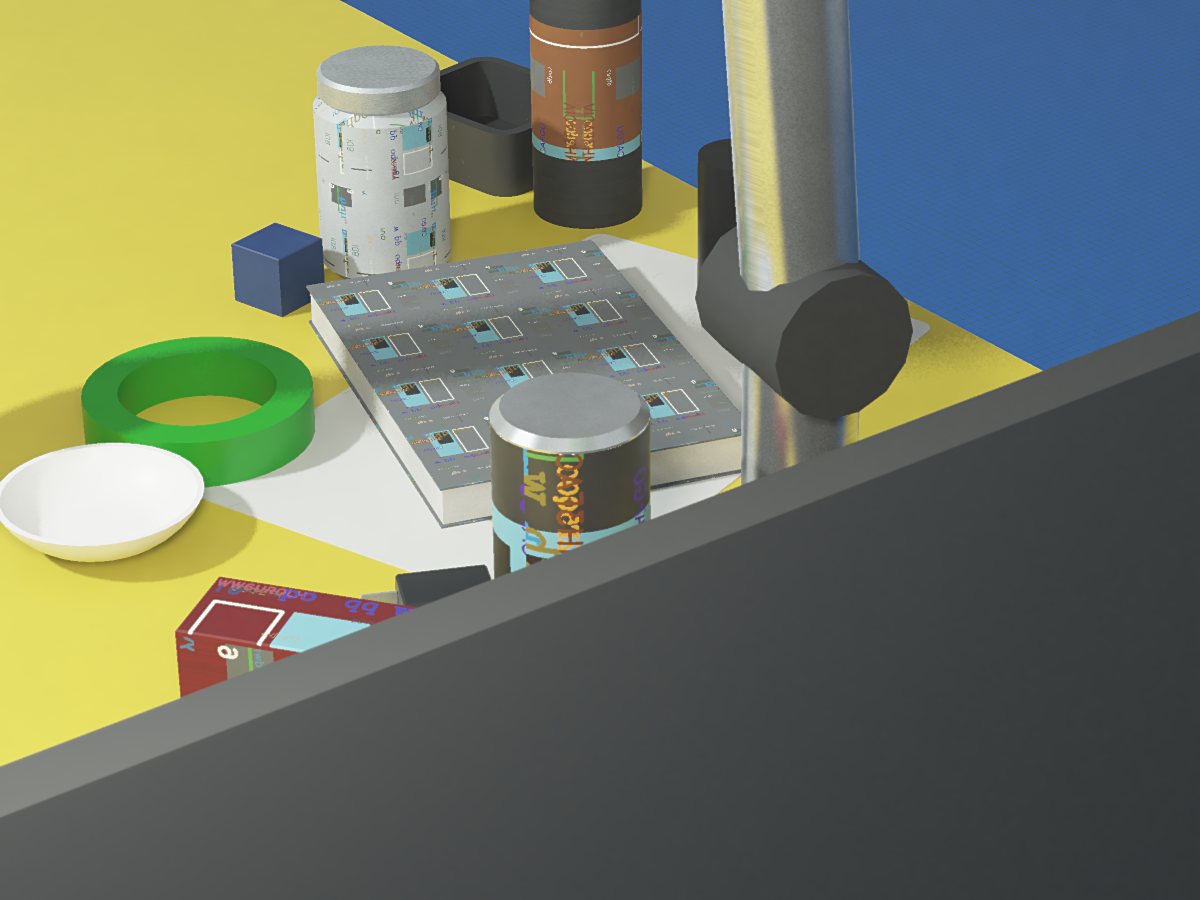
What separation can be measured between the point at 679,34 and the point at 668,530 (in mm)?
3214

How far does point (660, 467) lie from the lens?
1533 mm

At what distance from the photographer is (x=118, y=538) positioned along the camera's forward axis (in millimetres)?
1492

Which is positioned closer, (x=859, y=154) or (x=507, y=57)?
(x=859, y=154)

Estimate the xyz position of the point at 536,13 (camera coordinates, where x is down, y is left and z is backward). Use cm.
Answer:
(-23.1, 3.4, -174.6)

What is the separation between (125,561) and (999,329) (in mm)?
1987

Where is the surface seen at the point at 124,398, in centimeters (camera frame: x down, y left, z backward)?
(-2.5, 22.9, -158.9)

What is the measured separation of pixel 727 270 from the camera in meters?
1.37

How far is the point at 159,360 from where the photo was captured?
1.60m

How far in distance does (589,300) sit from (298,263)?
0.15 meters

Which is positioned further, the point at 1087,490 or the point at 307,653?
the point at 1087,490

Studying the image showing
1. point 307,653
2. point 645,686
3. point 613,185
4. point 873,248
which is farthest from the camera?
point 873,248

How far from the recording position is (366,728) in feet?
2.83

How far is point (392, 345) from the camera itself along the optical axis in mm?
1621

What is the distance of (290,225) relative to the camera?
1798 mm

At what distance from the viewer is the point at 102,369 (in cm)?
159.5

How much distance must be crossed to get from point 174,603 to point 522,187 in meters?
0.46
